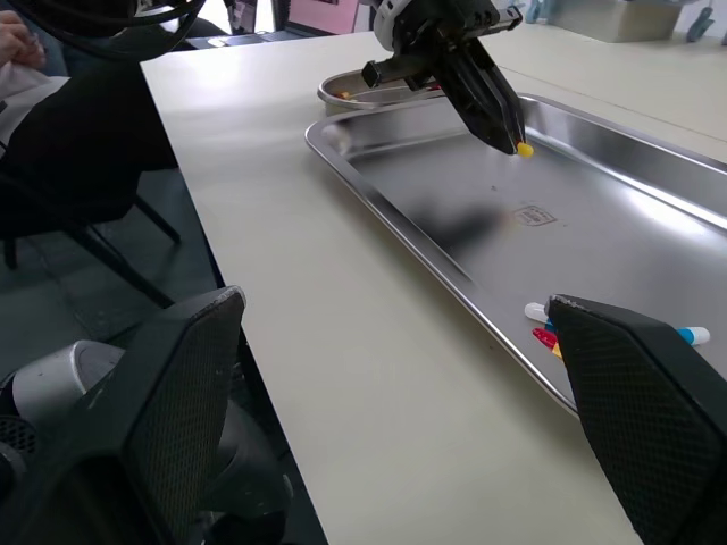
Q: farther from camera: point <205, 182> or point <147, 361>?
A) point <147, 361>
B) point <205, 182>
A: B) point <205, 182>
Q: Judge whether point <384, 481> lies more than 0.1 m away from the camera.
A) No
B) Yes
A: B) Yes
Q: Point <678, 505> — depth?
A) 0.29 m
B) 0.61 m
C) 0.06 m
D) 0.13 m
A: C) 0.06 m
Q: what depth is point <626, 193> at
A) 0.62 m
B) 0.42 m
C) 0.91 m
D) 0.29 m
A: D) 0.29 m
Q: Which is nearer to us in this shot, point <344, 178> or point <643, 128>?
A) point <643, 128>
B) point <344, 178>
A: B) point <344, 178>
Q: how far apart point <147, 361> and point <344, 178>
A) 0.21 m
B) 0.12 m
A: A) 0.21 m
